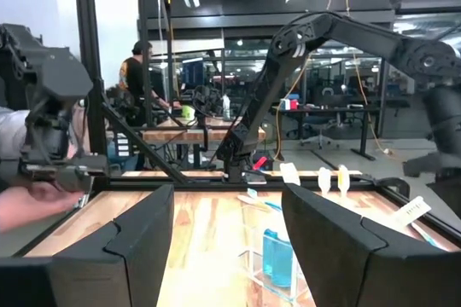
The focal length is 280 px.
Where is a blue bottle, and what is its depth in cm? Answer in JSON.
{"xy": [271, 234], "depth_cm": 38.4}
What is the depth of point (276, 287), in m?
0.38
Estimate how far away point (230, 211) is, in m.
0.62
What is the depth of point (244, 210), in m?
0.62
